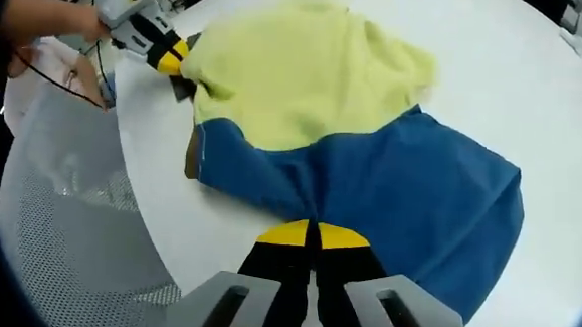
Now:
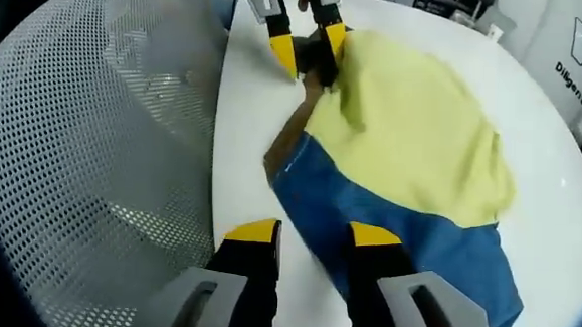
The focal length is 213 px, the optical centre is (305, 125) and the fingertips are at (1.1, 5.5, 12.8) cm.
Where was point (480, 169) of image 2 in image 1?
[364, 64]
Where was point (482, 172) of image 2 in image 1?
[370, 66]
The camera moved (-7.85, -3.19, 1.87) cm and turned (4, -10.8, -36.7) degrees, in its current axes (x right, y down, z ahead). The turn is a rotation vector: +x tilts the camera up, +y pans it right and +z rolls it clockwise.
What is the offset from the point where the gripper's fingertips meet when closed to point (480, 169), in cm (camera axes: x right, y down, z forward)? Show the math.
Match in image 1: (364, 64)
Lens distortion: too large to triangulate
Depth by eye ≈ 15.6 cm
Right of the camera ≈ 17.5 cm
Down from the camera ≈ 4.4 cm
Offset = (right, down, depth) - fingertips = (17.5, 4.4, 15.6) - (1.1, 5.5, 12.8) = (16.4, -1.1, 2.8) cm
Is that point where the fingertips would close? no
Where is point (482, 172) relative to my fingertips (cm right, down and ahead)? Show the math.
Match in image 1: (370, 66)
Lens distortion: too large to triangulate
Depth by eye ≈ 15.5 cm
Right of the camera ≈ 17.8 cm
Down from the camera ≈ 4.8 cm
Offset = (right, down, depth) - fingertips = (17.8, 4.8, 15.5) - (1.1, 5.5, 12.8) = (16.7, -0.7, 2.7) cm
Is that point where the fingertips would close? no
